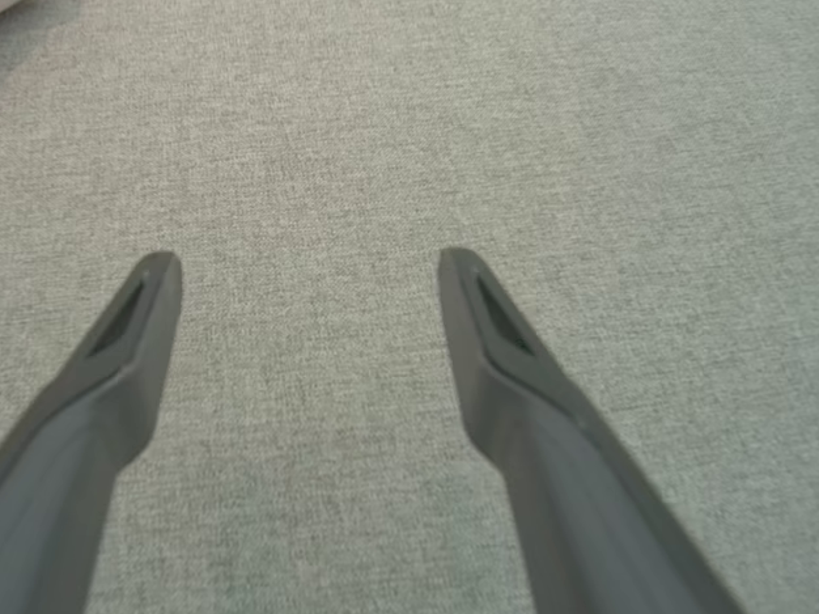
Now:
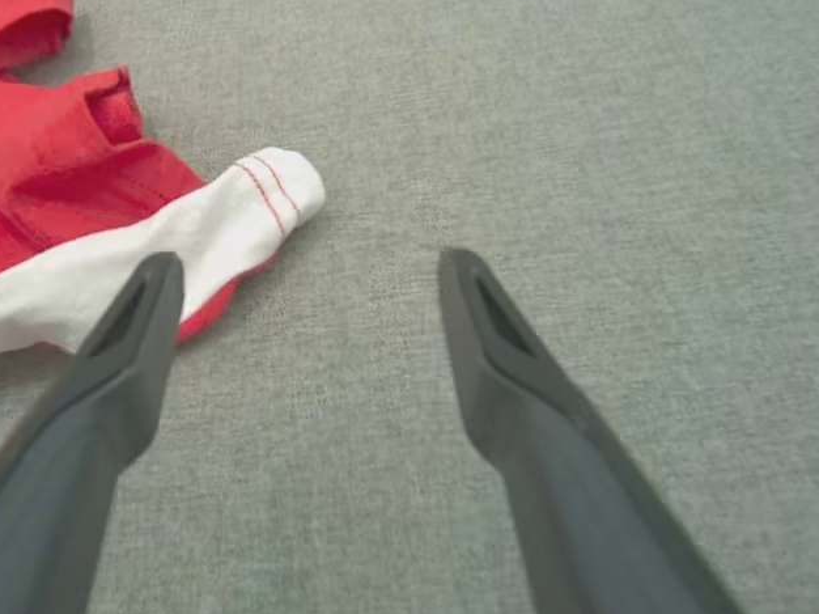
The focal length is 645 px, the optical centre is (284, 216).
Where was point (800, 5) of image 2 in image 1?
out of view
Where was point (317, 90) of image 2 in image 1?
[181, 5]
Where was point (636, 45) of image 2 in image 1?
out of view
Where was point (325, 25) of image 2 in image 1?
out of view
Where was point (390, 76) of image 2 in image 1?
out of view
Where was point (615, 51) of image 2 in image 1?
out of view
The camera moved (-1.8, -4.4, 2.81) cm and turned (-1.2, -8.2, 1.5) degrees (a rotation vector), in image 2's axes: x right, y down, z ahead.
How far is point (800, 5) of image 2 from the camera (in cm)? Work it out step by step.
In image 1: out of view, so can't triangulate
Depth by eye: about 21.7 cm
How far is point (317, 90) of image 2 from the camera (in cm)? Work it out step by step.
In image 1: (181, 5)
Lens distortion: small
Without the rotation = (181, 5) rotated by (1.2, 8.2, -1.5) degrees = (268, -6)
Parallax in y = -6 - 90 = -96 px
Pixels from centre = -6 - 216 = -222 px
Depth = (focal length * move down - pixels from centre * move ahead) / parallax = (645 * (-4.4) - (-222) * 2.81) / (-96) = (-2838 - (-623.82)) / (-96) = -2214.18 / (-96) = 23.1 cm
